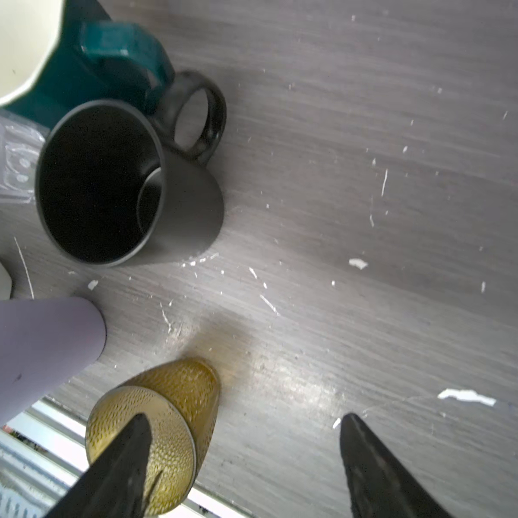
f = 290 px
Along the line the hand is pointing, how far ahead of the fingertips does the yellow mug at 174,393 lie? Approx. 6.1 cm.
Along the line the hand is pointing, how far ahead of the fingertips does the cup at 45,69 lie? Approx. 10.0 cm.
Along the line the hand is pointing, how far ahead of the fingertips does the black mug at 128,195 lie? Approx. 15.6 cm.
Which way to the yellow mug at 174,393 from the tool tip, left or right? Left.
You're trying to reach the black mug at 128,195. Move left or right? Left.
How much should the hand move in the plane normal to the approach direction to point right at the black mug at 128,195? Left 9.5 cm, up 3.1 cm.
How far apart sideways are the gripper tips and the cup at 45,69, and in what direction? Left 10.0 cm.
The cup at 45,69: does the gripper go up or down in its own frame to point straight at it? Up.
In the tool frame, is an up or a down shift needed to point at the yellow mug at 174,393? Down.
